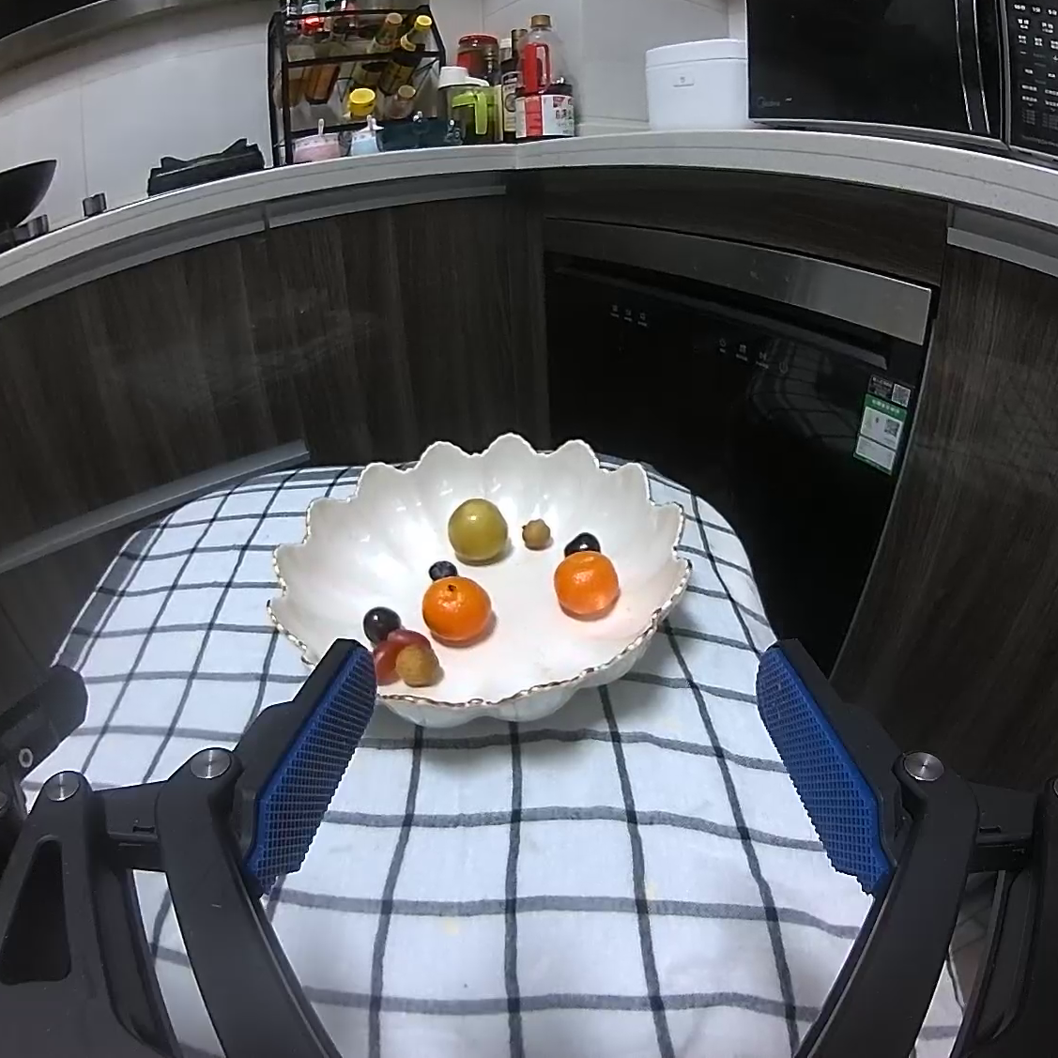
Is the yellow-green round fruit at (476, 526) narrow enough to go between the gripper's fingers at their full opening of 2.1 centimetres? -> no
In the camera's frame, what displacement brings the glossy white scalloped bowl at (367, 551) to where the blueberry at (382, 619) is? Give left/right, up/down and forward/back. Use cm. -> right: 3.7; down: 3.8; back: 7.7
